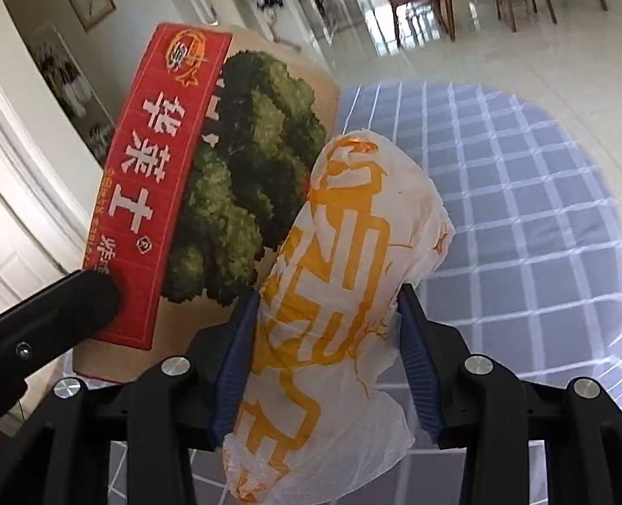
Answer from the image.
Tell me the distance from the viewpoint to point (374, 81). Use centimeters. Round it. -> 234
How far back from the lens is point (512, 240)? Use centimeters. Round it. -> 23
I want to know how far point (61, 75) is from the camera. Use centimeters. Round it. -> 270
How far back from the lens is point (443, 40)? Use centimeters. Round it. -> 243
